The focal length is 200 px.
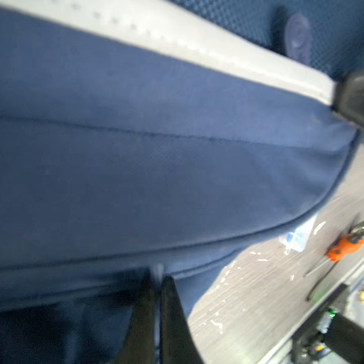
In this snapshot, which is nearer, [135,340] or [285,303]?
[135,340]

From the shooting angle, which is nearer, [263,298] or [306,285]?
[263,298]

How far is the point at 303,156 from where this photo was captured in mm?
107

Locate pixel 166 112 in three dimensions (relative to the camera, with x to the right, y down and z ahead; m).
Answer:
(-0.005, -0.020, 0.061)

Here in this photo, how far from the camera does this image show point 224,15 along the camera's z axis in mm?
62

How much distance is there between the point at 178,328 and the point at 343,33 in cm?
13.6

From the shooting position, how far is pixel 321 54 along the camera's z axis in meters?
0.098

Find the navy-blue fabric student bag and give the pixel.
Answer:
[77,158]

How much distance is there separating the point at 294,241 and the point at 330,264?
199 millimetres

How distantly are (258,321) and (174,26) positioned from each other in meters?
0.348

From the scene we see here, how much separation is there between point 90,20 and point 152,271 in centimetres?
8.0

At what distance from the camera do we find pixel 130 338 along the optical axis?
60mm

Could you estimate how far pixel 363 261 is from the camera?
55.5cm

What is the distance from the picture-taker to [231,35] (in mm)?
64

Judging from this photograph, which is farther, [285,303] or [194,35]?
[285,303]

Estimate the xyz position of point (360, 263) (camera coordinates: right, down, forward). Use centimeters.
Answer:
(40.8, 17.6, 54.4)

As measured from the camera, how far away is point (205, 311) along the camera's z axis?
22.6cm

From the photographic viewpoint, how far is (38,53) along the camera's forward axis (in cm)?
4.0
